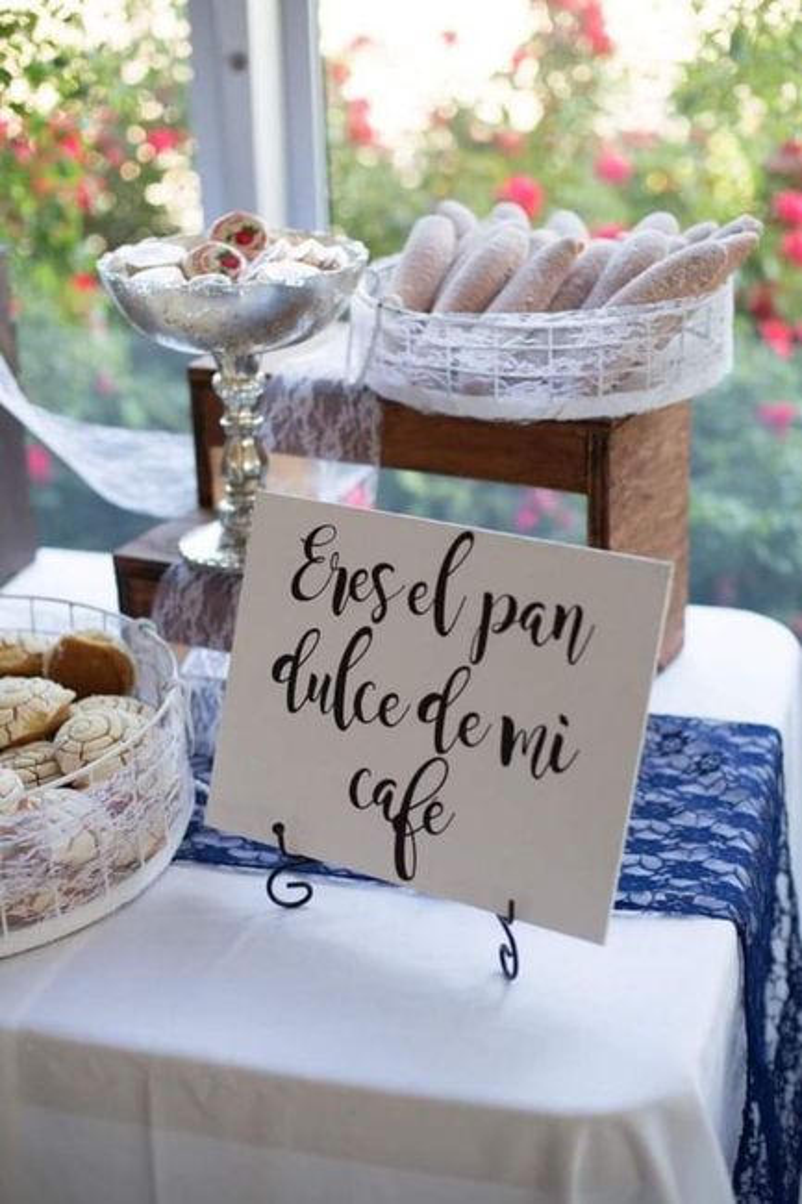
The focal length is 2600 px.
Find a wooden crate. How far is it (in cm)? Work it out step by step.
Position in the image: (493, 451)
Edge pixels: (121, 551), (688, 478)
Span in the image = √((688 - 121)² + (551 - 478)²) = 572 px
True span ≈ 46.8 cm
Depth = focal length · true span / span in the image = 2600 · 46.8 / 572 = 212.7 cm
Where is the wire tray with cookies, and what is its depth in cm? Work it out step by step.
Position in the image: (547, 313)
Edge pixels: (354, 328), (732, 302)
Span in the image = √((732 - 354)² + (328 - 302)²) = 379 px
True span ≈ 30.1 cm
Depth = focal length · true span / span in the image = 2600 · 30.1 / 379 = 206.5 cm
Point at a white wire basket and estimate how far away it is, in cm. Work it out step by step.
Position in the image: (538, 354)
Edge pixels: (352, 354), (730, 358)
Span in the image = √((730 - 352)² + (358 - 354)²) = 378 px
True span ≈ 29.8 cm
Depth = focal length · true span / span in the image = 2600 · 29.8 / 378 = 205.0 cm
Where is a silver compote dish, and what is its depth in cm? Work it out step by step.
Position in the image: (236, 356)
Edge pixels: (217, 567), (276, 230)
Span in the image = √((276 - 217)² + (567 - 230)²) = 342 px
True span ≈ 26.8 cm
Depth = focal length · true span / span in the image = 2600 · 26.8 / 342 = 203.7 cm
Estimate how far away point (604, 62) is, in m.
2.662
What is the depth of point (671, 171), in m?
2.839
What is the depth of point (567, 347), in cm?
203.1
